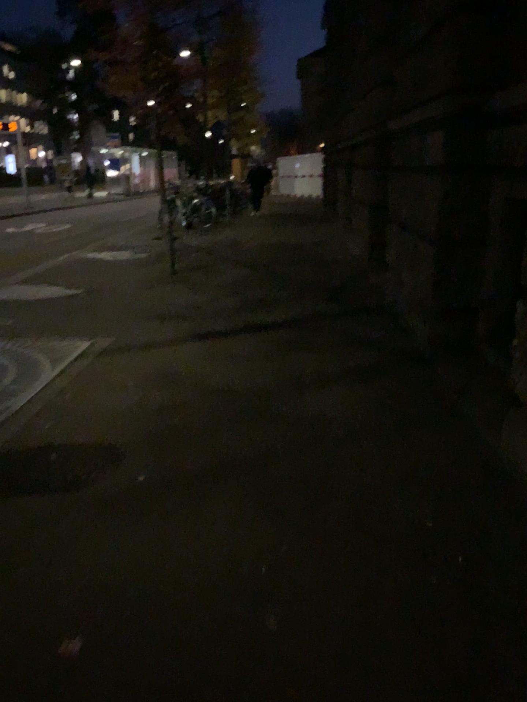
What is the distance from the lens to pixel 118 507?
2.42 meters

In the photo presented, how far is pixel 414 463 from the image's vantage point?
9.08ft

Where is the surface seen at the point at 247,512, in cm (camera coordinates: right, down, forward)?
(-6, 69, 238)

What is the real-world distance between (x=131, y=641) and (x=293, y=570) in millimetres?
588

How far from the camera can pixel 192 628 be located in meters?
1.77

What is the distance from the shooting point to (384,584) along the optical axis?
196 cm

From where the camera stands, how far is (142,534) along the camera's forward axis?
223 centimetres

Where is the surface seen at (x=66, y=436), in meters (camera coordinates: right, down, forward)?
(-1.04, 0.49, 3.13)

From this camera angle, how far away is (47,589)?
193 cm

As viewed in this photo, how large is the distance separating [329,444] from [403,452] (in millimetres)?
366

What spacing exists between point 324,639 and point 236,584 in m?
0.36

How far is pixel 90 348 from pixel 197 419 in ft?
5.98

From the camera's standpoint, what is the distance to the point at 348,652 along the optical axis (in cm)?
168

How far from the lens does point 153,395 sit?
12.1 ft

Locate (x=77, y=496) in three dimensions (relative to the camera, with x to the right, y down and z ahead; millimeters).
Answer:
(-791, 653, 2508)

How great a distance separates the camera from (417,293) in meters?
4.51

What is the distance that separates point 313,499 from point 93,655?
109 cm
